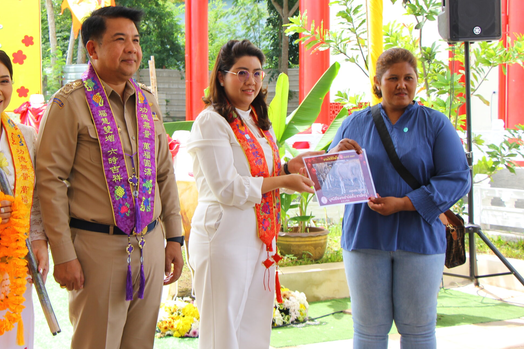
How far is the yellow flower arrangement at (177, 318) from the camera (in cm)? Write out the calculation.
Opposite edges: (158, 318), (199, 318)
True size ~ 27.8 cm
Apparent size = 199 - 158 = 41 px
Focal length ~ 530 px
Depth = focal length * true size / apparent size = 530 * 27.8 / 41 = 359.4 cm
